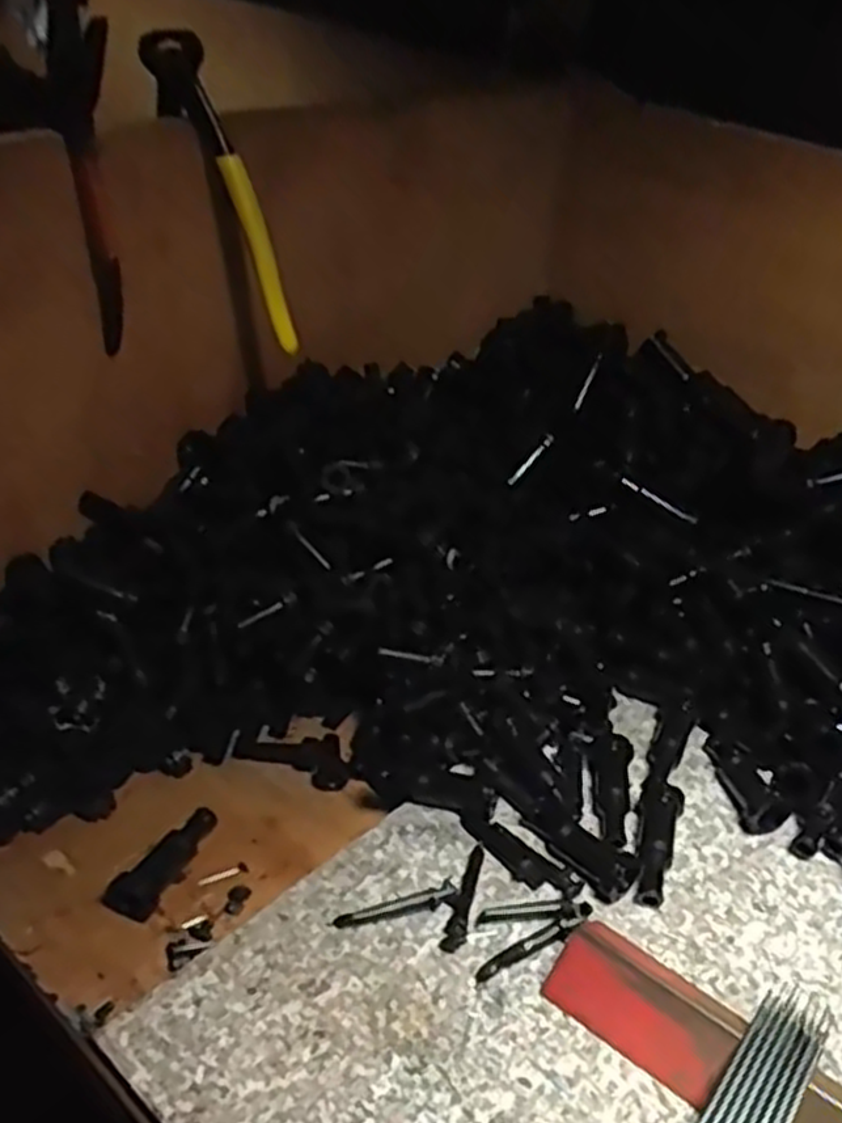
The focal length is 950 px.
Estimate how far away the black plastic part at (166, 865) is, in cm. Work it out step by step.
Edges: (215, 813), (115, 913)
Real span ~ 7.2 cm
Span in pixels = sqrt((215 - 115)**2 + (913 - 813)**2) = 141 px
Depth = focal length * real span / span in pixels = 950 * 7.2 / 141 = 48.5 cm
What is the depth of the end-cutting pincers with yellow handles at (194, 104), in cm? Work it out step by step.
Edges: (167, 28), (287, 354)
Real span ~ 19.1 cm
Span in pixels = sqrt((287 - 167)**2 + (354 - 28)**2) = 347 px
Depth = focal length * real span / span in pixels = 950 * 19.1 / 347 = 52.3 cm
